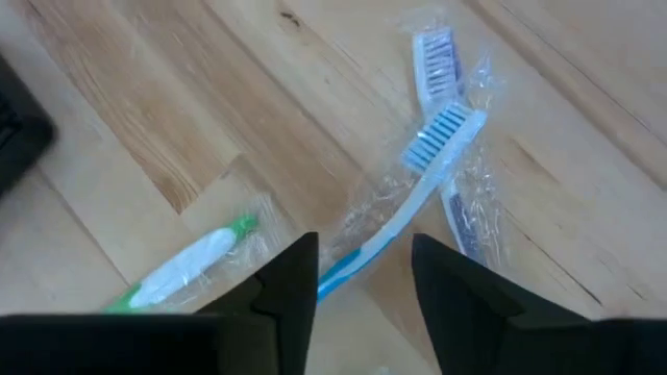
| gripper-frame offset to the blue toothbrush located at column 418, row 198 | Right: 0.9 inches / up: 0.1 inches / forward: 1.3 inches. |
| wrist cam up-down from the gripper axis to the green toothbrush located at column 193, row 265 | Down: 1.3 inches. |
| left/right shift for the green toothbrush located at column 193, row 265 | Left: 3.0 inches. |
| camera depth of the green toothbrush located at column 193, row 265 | 6.1 inches. |
